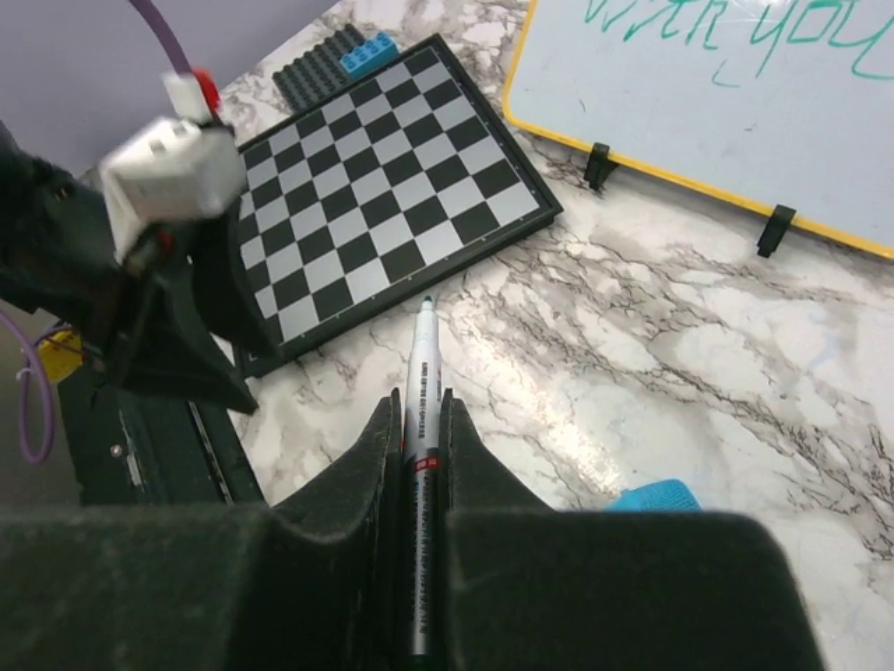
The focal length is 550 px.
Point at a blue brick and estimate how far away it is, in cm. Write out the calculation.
Position in the image: (377, 52)
Edges: (347, 71), (393, 41)
Size in pixels = sqrt((393 - 347)**2 + (71 - 41)**2) = 55 px
Physical size ~ 6.3 cm
Depth = focal length * physical size / size in pixels = 550 * 6.3 / 55 = 63.0 cm
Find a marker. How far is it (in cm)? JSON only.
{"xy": [421, 482], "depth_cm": 11.2}
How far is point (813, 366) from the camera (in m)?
0.355
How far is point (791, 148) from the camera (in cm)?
37.0
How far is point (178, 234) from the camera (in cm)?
27.8
